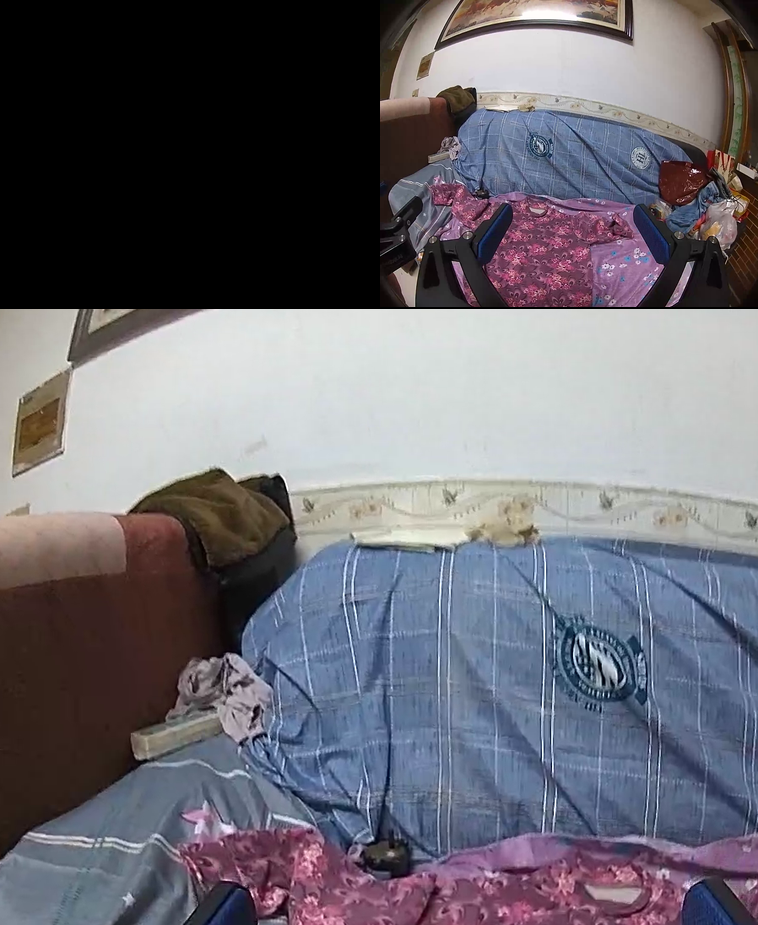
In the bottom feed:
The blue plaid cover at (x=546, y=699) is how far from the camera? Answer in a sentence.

From the look of it, the blue plaid cover at (x=546, y=699) is 0.762 m from the camera.

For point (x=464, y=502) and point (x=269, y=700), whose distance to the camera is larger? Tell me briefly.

For point (x=464, y=502) versus point (x=269, y=700), the deeper object is point (x=464, y=502).

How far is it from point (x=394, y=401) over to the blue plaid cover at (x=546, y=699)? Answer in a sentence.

The Euclidean distance from point (x=394, y=401) to the blue plaid cover at (x=546, y=699) measures 0.804 m.

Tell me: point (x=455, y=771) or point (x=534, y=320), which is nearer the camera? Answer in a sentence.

In this photo, of point (x=455, y=771) and point (x=534, y=320), the one closer to the camera is point (x=455, y=771).

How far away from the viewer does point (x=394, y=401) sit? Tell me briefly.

Point (x=394, y=401) lies at roughly 1.187 m from the camera.

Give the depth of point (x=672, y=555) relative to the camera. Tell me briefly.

Measured from the camera, point (x=672, y=555) is 0.870 m away.

